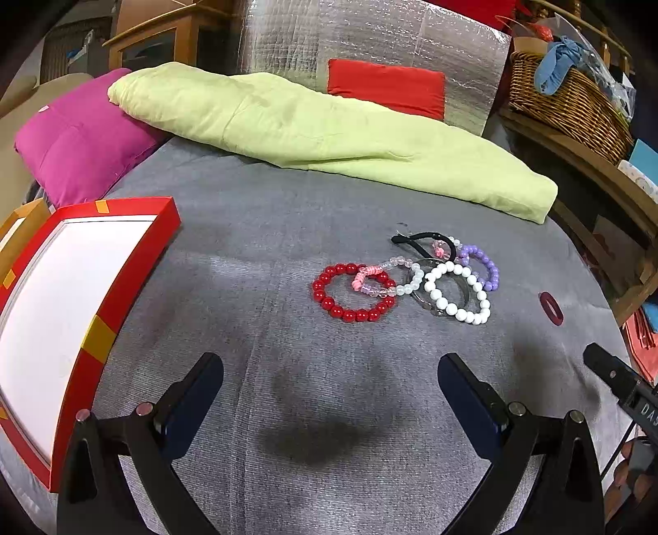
(1) At what distance from the camera does the light green folded blanket at (329,140) appear? Measure in cm. A rough figure will do.
Solution: The light green folded blanket at (329,140) sits about 33cm away.
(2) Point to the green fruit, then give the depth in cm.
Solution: The camera can't see the green fruit from here.
